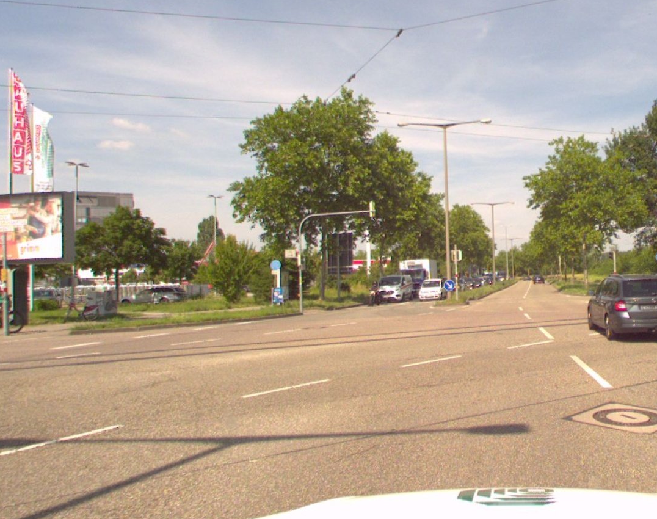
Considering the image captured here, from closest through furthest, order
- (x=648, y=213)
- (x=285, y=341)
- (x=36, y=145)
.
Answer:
1. (x=285, y=341)
2. (x=36, y=145)
3. (x=648, y=213)

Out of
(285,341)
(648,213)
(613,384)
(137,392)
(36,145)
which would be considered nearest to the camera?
(613,384)

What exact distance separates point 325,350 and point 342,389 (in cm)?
472

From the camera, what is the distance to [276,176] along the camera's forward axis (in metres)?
40.9

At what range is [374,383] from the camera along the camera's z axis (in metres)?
8.39

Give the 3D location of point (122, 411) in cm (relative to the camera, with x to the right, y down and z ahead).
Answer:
(-223, 175, 781)

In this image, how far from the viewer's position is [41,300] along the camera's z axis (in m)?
40.8

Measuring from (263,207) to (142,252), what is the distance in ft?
40.2

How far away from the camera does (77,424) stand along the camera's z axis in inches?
291

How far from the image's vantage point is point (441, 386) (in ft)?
25.8

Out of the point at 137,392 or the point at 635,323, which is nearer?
the point at 137,392

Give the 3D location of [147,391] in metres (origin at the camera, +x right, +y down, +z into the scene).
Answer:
(-2.34, 1.82, 9.28)

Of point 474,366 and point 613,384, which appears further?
point 474,366

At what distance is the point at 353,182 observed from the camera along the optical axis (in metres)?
36.8

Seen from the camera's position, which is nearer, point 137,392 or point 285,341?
point 137,392

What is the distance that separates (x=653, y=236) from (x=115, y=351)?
4812 cm

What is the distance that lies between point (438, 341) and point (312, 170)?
25.5 metres

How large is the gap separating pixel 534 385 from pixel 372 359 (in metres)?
4.13

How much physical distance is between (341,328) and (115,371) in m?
8.53

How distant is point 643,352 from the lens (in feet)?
32.0

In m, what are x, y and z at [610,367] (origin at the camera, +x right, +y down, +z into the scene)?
(4.32, 1.66, 8.36)

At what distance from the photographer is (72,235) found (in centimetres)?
2775

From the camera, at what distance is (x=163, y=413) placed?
756 centimetres
